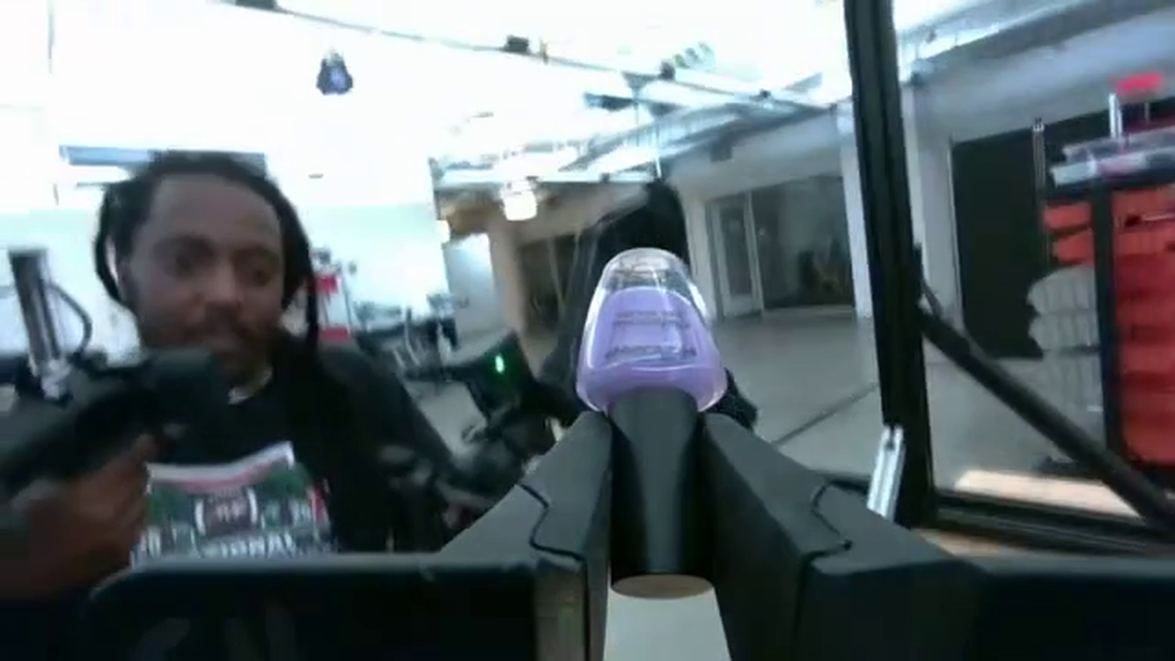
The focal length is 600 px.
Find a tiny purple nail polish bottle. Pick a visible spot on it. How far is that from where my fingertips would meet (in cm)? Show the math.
Where the fingertips would meet: at (648, 436), depth ≈ 10.9 cm
Tiny purple nail polish bottle: at (643, 331), depth ≈ 10.1 cm
Forward = object depth − fingertip depth = 10.1 − 10.9 = -0.8 cm
Right of the fingertips ≈ -0.2 cm
Down from the fingertips ≈ -1.9 cm
Distance = √(forward² + right² + down²) = √((-0.8)² + (-0.2)² + (-1.9)²) = 2.1 cm
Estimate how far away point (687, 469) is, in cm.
9.1
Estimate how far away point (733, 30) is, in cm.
425.5
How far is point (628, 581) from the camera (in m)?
0.084
